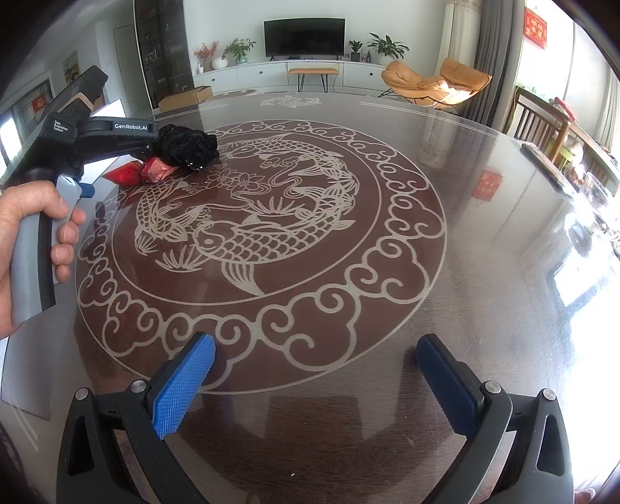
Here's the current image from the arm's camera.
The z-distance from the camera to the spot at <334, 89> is 208.4 cm.
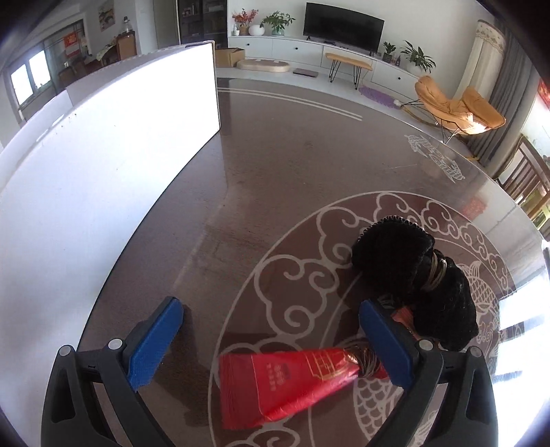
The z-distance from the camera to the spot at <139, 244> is 13.3 cm.
